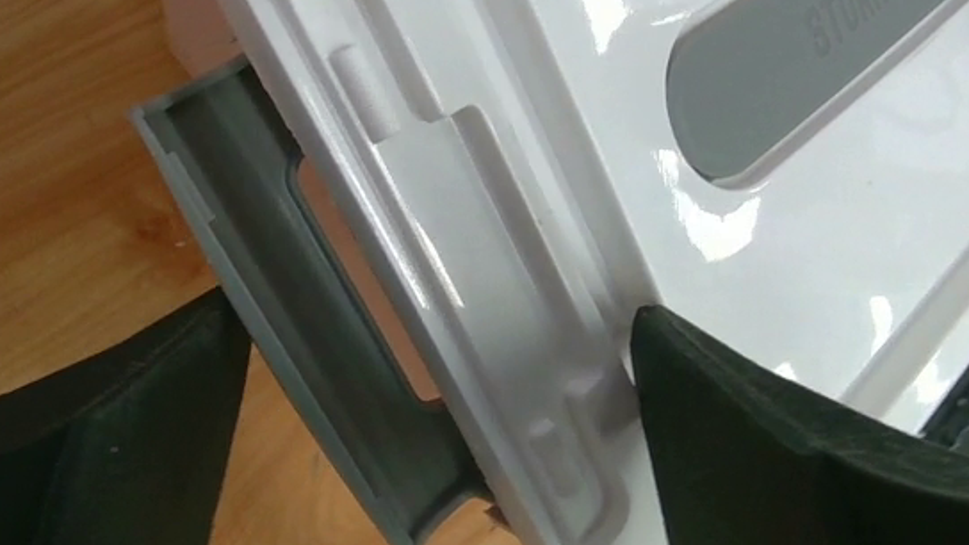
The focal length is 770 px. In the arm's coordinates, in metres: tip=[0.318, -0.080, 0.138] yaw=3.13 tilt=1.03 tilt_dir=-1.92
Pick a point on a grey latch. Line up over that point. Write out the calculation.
Grey latch: at (216, 136)
Where the gripper would land: (439, 311)
Error right in the picture ~ -0.048 m
Error up in the picture ~ 0.026 m
Picture right, in the arm's axes = (cos(yaw), sin(yaw)) = (cos(3.13), sin(3.13)) = (-1.000, 0.012)
Picture up, in the arm's axes = (-sin(yaw), cos(yaw)) = (-0.012, -1.000)
Move = error right * picture right + error up * picture up = -0.048 * (-1.000, 0.012) + 0.026 * (-0.012, -1.000) = (0.048, -0.027) m
Goal = tip + move = (0.318, -0.080) + (0.048, -0.027) = (0.366, -0.107) m
Distance to move = sqrt(0.048**2 + (-0.027)**2) = 0.055 m
Lined up already (within 0.02 m)? 0.055 >= 0.02, so no
